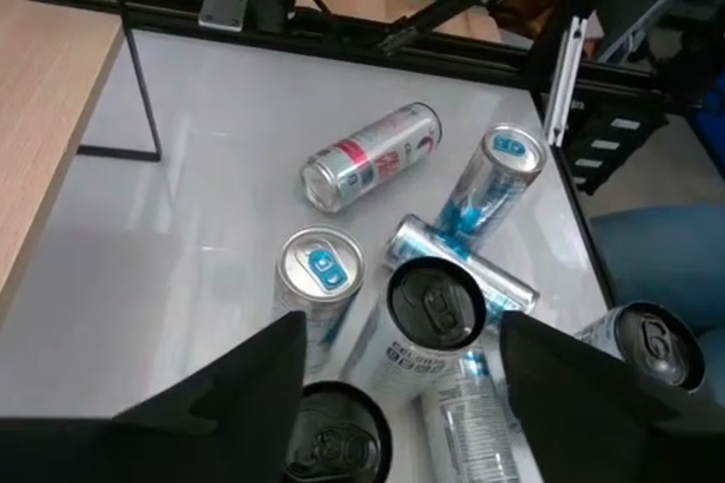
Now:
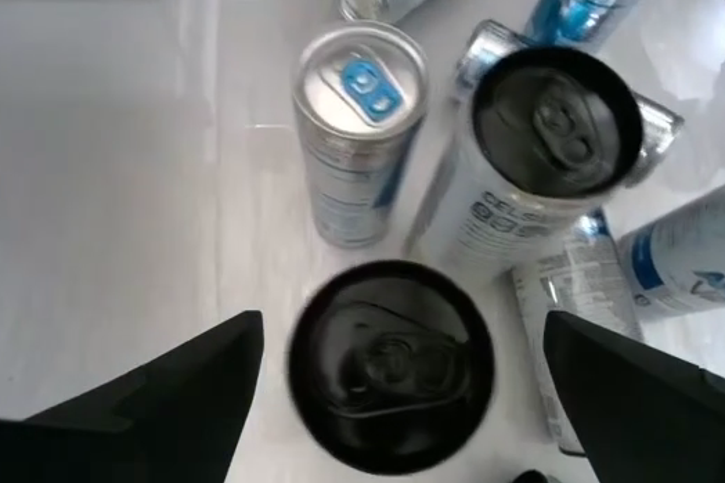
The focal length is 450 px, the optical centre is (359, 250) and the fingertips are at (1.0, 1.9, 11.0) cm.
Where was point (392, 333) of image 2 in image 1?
[329, 427]
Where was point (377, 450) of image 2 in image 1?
out of view
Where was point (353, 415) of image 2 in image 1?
[303, 480]
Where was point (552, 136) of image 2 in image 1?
[433, 311]
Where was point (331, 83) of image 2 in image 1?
[302, 262]
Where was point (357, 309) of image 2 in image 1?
[308, 413]
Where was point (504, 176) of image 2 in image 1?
[405, 334]
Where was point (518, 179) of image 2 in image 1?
[413, 335]
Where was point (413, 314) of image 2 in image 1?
[343, 416]
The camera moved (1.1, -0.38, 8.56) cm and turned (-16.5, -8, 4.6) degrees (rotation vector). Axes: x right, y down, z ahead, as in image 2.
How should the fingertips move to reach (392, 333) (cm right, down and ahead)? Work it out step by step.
Same point in image 1: (329, 427)
Lens distortion: small
With the camera's turn undone = (329, 427) rotated by (16.5, 8, -4.6) degrees = (401, 289)
Parallax in y = 289 - 333 = -44 px
Pixels from centre = 289 - 250 = 39 px
Depth = (focal length · move down - pixels from centre · move ahead) / parallax = (450 · (-0.38) - 39 · 8.56) / (-44) = (-171 - 333.84) / (-44) = -504.84 / (-44) = 11.5 cm
Right of the camera = (x - centre x) · depth / focal length = (392 - 359) · 11.5 / 450 = 0.8 cm
Down from the camera = (y - centre y) · depth / focal length = (333 - 250) · 11.5 / 450 = 2.1 cm
Offset = (right, down, depth) - fingertips = (0.8, 2.1, 11.5) - (1.0, 1.9, 11.0) = (-0.2, 0.2, 0.5) cm
If I closed now, would that point be between the fingertips? yes
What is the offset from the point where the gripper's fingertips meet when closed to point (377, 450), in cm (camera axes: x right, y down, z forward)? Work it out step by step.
Same point in image 1: out of view, so can't triangulate
Depth by eye ≈ 11.1 cm
Right of the camera = (x - centre x) · depth / focal length = (377 - 359) · 11.1 / 450 = 0.4 cm
Down from the camera = (y - centre y) · depth / focal length = (450 - 250) · 11.1 / 450 = 4.9 cm
Offset = (right, down, depth) - fingertips = (0.4, 4.9, 11.1) - (1.0, 1.9, 11.0) = (-0.6, 3.0, 0.1) cm
If I closed now, would that point be between the fingertips? no
